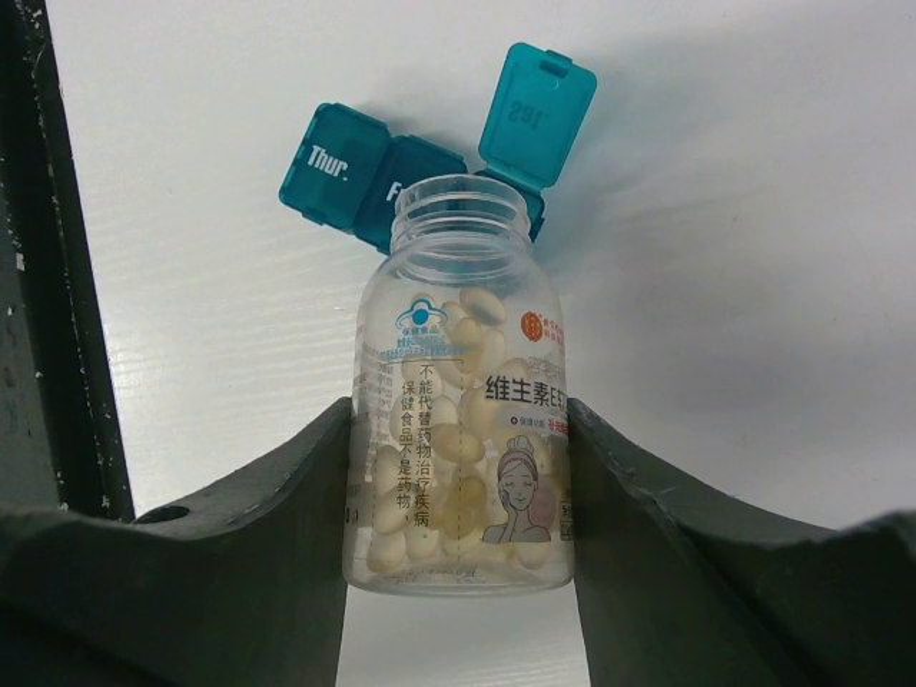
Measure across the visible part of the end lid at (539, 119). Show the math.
Real size ≈ 2.8 cm
Endpoints: (493, 99), (576, 135)
Size in the image = √((576 - 493)² + (135 - 99)²) = 90 px
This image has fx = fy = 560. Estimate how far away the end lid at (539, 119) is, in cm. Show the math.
Depth = focal length × real size / size in the image = 560 × 2.8 / 90 = 17.4 cm
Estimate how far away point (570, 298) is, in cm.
20.8
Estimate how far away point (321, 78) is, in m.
0.217
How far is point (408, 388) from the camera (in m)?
0.114
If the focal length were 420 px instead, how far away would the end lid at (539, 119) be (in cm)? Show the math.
Depth = focal length × real size / size in the image = 420 × 2.8 / 90 = 13.1 cm
